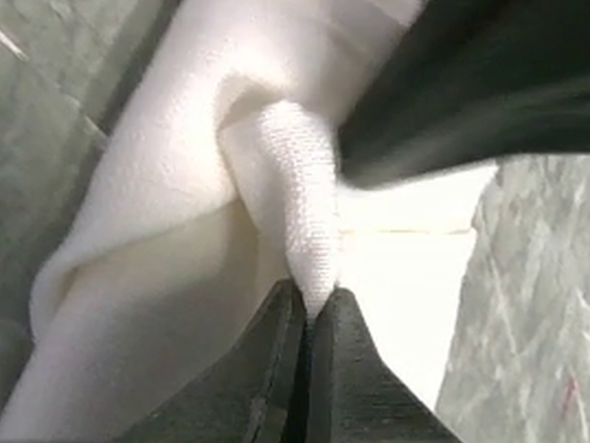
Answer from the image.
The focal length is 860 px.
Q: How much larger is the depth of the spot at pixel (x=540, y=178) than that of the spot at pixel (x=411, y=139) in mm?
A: Just about 119 mm.
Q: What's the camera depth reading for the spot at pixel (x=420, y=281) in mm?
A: Maybe 176 mm.
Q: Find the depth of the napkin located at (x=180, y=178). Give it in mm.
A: Somewhere near 139 mm.
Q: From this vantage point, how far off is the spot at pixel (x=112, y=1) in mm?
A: Somewhere near 142 mm.
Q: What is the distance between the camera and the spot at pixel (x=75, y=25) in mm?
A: Approximately 137 mm.
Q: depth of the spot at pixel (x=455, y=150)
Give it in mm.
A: I'd estimate 128 mm.
